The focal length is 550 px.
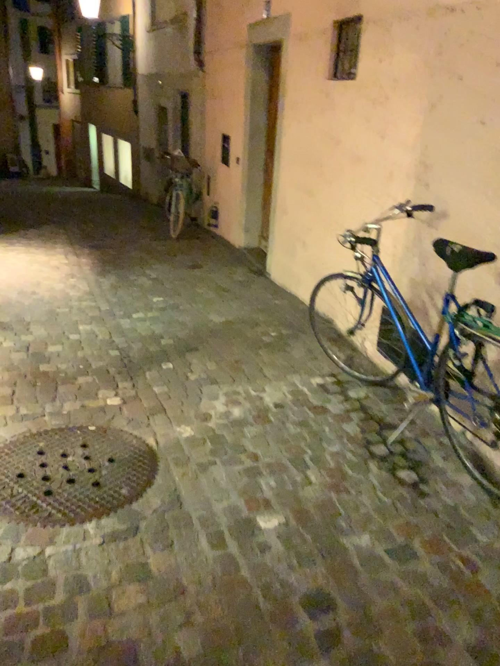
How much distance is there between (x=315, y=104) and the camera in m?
4.26

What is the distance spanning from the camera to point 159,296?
4.56 meters

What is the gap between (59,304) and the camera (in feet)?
14.0

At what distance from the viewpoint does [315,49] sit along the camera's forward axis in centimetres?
414

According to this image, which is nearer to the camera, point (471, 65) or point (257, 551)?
point (257, 551)

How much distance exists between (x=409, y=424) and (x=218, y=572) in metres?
1.33

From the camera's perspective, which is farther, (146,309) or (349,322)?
(146,309)

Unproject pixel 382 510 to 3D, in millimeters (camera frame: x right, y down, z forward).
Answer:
(498, 687, 2066)

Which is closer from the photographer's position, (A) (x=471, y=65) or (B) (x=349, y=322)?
(A) (x=471, y=65)

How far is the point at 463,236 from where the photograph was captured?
251 centimetres

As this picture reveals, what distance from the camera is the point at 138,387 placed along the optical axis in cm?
300

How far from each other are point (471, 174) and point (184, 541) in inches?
75.9

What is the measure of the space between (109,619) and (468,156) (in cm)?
228

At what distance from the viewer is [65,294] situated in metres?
4.51

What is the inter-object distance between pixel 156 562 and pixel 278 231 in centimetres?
360

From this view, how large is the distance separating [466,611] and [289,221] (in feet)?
11.8

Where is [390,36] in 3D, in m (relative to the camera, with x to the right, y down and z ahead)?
(0.77, -1.57, 3.01)

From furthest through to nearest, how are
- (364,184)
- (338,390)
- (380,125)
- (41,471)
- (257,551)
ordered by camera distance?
(364,184) > (380,125) > (338,390) > (41,471) > (257,551)

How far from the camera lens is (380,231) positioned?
113 inches

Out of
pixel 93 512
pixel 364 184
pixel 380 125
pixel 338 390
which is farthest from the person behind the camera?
pixel 364 184

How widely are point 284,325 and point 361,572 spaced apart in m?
2.40

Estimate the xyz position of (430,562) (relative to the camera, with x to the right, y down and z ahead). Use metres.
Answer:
(0.59, 0.78, 1.83)

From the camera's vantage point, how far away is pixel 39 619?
1.51 metres
